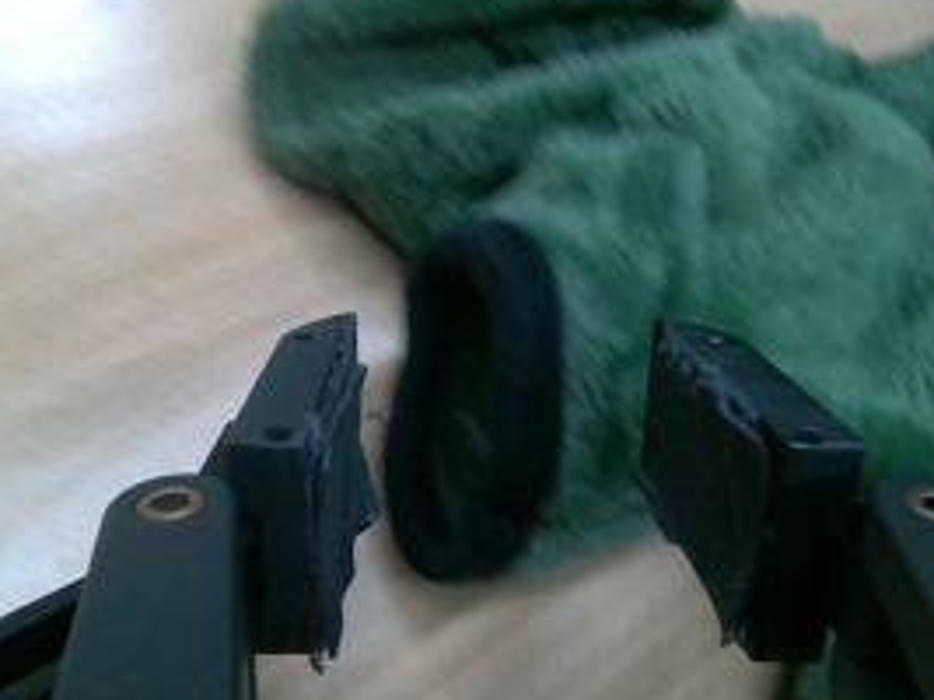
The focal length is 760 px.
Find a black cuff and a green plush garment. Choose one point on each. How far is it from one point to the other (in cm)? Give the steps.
Black cuff: at (477, 376), depth ≈ 10.4 cm
Green plush garment: at (627, 159), depth ≈ 11.5 cm
Gap across the image ≈ 4.0 cm
Depth gap = 11.5 − 10.4 = 1.1 cm
Distance = √(gap across the image² + depth gap²) = √(4.0² + 1.1²) = 4.1 cm
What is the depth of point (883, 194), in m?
0.132
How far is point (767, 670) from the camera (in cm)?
12.8
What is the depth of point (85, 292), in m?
0.123
